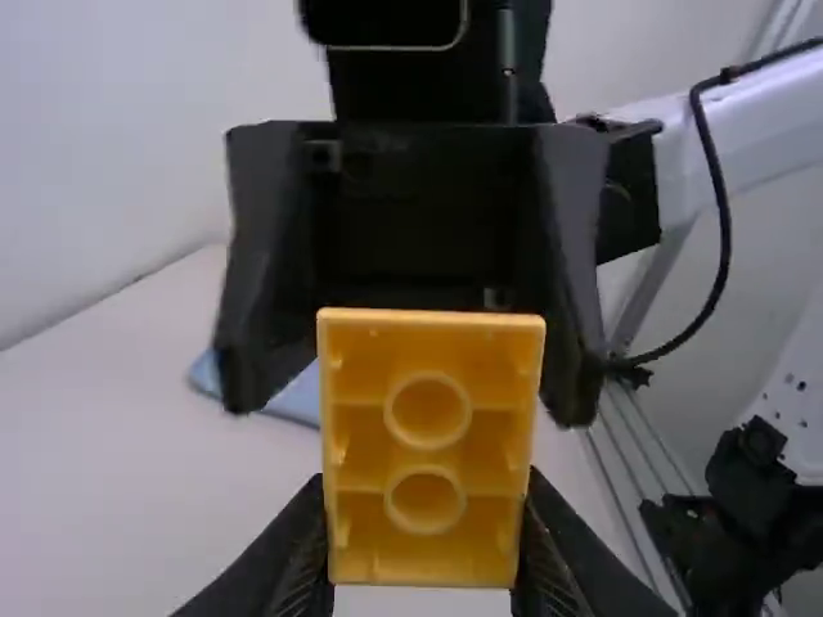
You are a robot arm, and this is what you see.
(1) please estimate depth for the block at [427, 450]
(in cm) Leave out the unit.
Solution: 7.7
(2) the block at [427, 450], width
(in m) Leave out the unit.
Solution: 0.032
